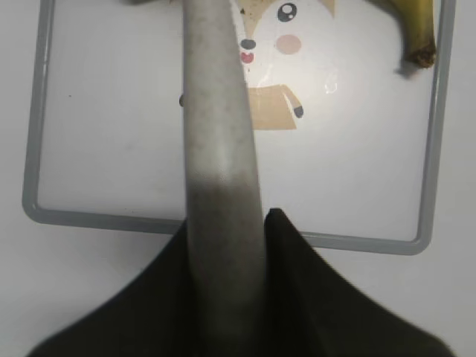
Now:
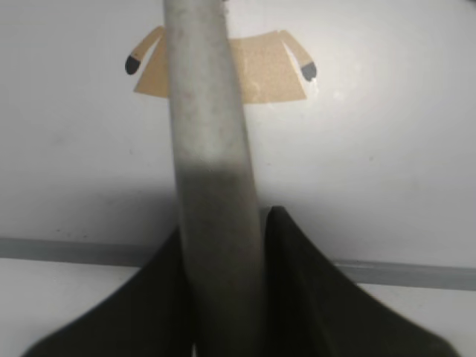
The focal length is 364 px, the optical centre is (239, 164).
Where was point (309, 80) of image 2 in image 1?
[299, 117]
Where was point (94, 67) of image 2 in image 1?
[154, 99]
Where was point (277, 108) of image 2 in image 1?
[277, 134]
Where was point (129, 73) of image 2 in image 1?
[181, 105]
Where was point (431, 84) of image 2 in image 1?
[374, 125]
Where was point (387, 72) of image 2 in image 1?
[347, 116]
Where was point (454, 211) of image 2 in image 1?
[386, 206]
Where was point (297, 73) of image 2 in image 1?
[291, 112]
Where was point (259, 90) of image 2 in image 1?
[265, 121]
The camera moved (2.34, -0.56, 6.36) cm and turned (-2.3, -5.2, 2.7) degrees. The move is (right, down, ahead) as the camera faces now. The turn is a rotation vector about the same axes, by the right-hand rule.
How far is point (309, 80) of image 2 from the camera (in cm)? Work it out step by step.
Match in image 1: (299, 117)
Lens distortion: small
Corrected for the turn = (299, 117) rotated by (2.3, 5.2, -2.7) degrees = (331, 97)
Shift in x = 331 - 309 = 22 px
Pixels from centre = 331 - 239 = 92 px
Depth = (focal length × move right - pixels from centre × move ahead) / shift = (364 × 2.34 - 92 × 6.36) / 22 = (851.76 - 585.12) / 22 = 266.64 / 22 = 12.1 cm
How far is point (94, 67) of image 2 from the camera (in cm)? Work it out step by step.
Match in image 1: (154, 99)
Lens distortion: small
Corrected for the turn = (154, 99) rotated by (2.3, 5.2, -2.7) degrees = (184, 88)
Shift in x = 184 - 94 = 90 px
Pixels from centre = 184 - 239 = -55 px
Depth = (focal length × move right - pixels from centre × move ahead) / shift = (364 × 2.34 - (-55) × 6.36) / 90 = (851.76 - (-349.8)) / 90 = 1201.56 / 90 = 13.4 cm
